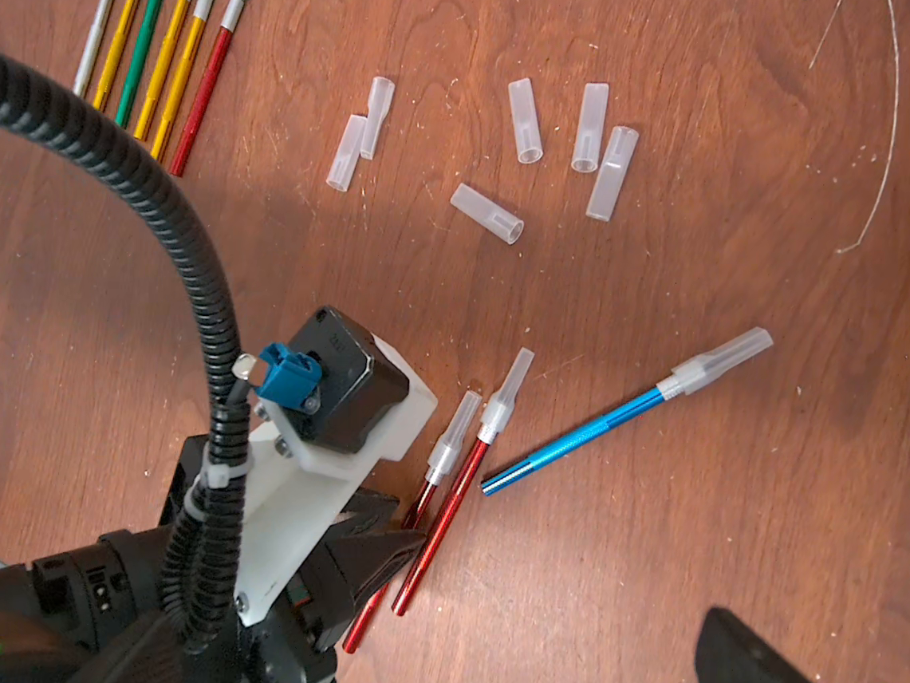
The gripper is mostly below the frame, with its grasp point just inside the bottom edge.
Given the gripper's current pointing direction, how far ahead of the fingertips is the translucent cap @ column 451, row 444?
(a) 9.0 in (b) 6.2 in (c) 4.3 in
b
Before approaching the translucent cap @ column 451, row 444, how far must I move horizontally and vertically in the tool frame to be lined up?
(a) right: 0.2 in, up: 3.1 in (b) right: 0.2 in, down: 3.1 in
b
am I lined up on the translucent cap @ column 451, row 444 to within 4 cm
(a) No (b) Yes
a
